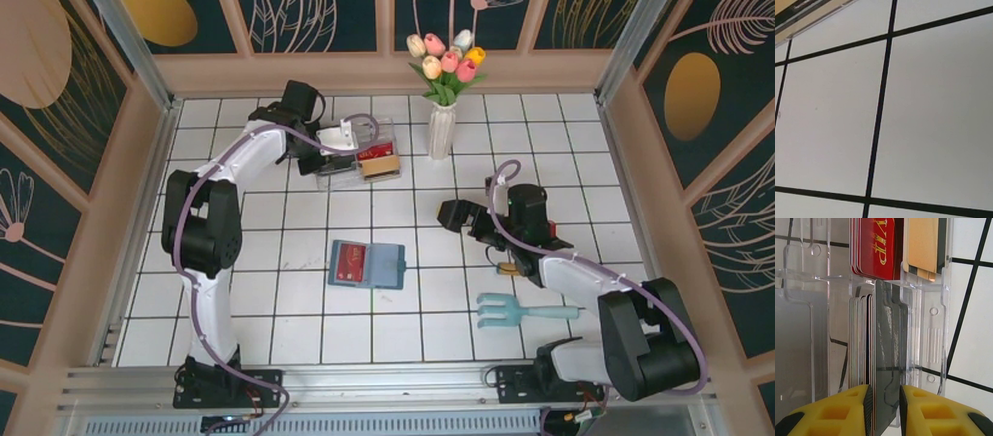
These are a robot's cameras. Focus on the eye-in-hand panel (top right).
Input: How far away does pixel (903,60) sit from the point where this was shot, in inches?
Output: About 8.9 in
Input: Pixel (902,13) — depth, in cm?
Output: About 23.8 cm
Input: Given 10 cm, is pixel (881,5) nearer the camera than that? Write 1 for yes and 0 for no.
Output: 0
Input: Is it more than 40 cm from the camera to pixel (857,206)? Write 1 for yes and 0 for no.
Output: 0
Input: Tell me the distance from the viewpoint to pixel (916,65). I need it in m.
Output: About 0.220 m
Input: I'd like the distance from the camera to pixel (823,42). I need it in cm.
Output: About 27.6 cm
